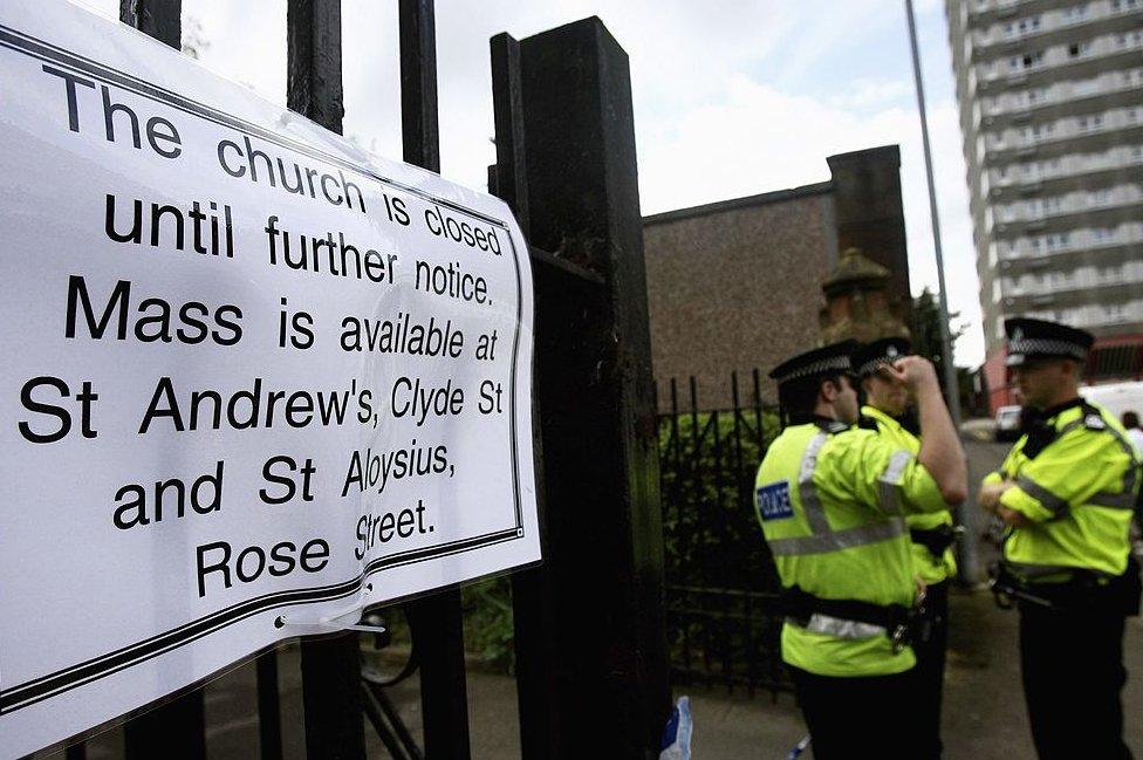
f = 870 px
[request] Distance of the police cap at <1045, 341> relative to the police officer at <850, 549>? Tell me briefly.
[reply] Around 3.8 feet.
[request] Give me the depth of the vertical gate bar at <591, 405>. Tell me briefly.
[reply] 4.7 feet.
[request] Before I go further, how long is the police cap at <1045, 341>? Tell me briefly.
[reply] Somewhere around 0.9 feet.
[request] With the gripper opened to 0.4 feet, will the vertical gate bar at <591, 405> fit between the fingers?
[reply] No
